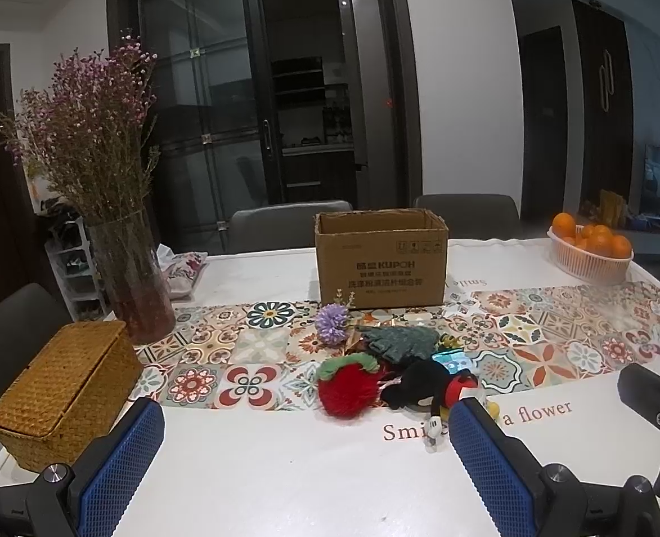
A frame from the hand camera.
- How far apart are the spot at pixel (534, 89) and the spot at pixel (94, 248) in real space, point to point?
- 376.7 cm
- How far apart are the spot at pixel (285, 344) and the spot at pixel (194, 114) in real space, point to point?
- 159.8 cm
- How far apart are the spot at pixel (368, 217) and the spot at pixel (523, 173) in real space, point to point?
- 142.6 cm
- Please report how much more distance separates the camera from the spot at pixel (534, 89) than from the spot at pixel (15, 359).
- 214.7 cm
- Does the spot at pixel (94, 248) appear closer to the camera than the spot at pixel (194, 114) in this picture? Return a boolean.
- true
- Does the camera see the spot at pixel (285, 344) at a greater distance than the spot at pixel (368, 217)? Return a boolean.
- false
- Find the distance between the spot at pixel (523, 173) and the camera.
- 164.8 cm
